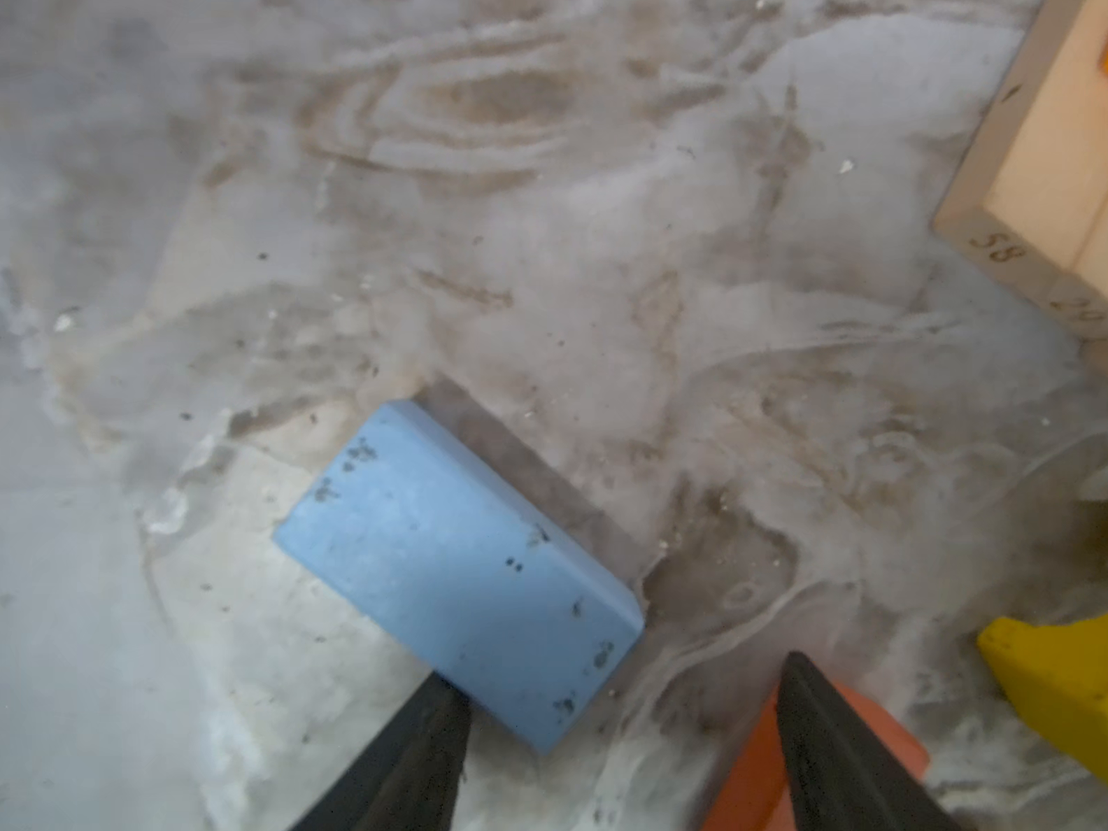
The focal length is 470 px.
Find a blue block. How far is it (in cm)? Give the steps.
Location: (410, 527)
Edges: (332, 462), (603, 685)
Span in the image = sqrt((603 - 332)**2 + (685 - 462)**2) = 351 px
Physical span ~ 5.9 cm
Distance = focal length * physical span / span in the image = 470 * 5.9 / 351 = 7.9 cm
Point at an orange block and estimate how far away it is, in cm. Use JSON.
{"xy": [760, 801], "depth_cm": 9.6}
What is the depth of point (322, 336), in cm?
9.1
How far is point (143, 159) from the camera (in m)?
0.09
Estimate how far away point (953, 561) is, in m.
0.11
